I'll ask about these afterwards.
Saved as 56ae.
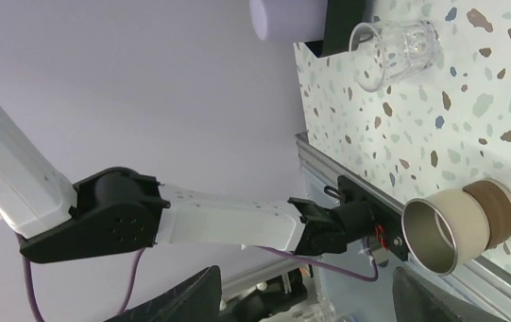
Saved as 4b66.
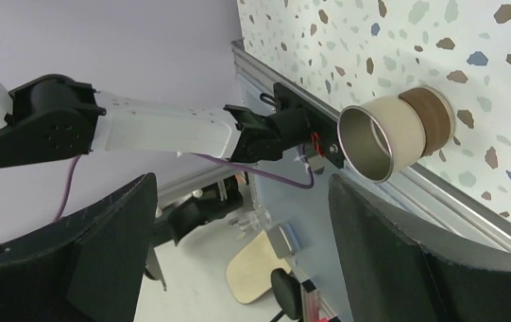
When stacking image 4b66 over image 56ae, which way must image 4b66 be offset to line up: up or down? Down.
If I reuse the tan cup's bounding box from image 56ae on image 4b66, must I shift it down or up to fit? Up.
